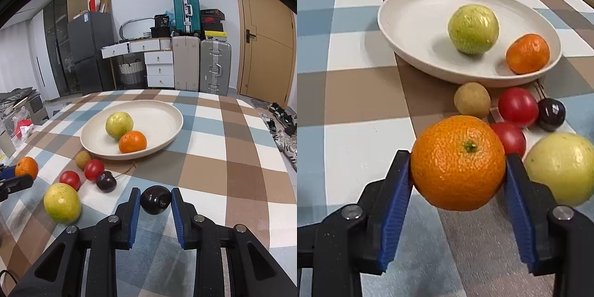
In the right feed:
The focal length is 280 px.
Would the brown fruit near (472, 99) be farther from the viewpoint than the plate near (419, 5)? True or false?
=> False.
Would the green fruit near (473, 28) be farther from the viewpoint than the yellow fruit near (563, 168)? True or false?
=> True.
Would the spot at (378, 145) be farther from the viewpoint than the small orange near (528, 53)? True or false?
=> False.
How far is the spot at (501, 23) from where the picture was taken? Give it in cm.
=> It's roughly 35.5 centimetres from the lens.
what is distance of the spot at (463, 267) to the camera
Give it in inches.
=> Close to 6.9 inches.
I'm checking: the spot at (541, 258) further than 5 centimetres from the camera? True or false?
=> True.
